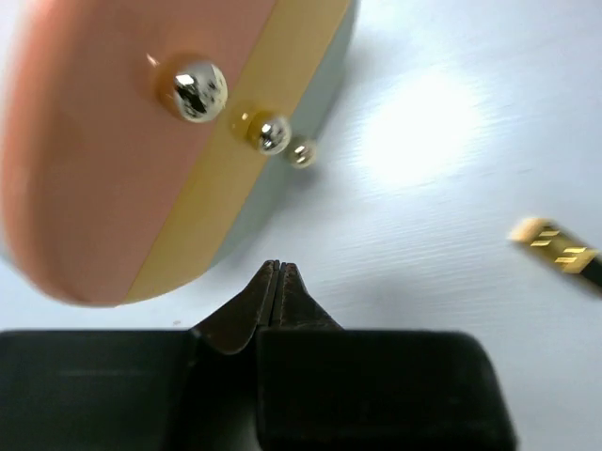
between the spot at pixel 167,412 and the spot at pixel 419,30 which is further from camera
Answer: the spot at pixel 419,30
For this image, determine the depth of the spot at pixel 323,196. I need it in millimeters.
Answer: 331 mm
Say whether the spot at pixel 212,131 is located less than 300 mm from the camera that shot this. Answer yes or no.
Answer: yes
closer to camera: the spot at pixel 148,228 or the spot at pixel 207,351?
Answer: the spot at pixel 207,351
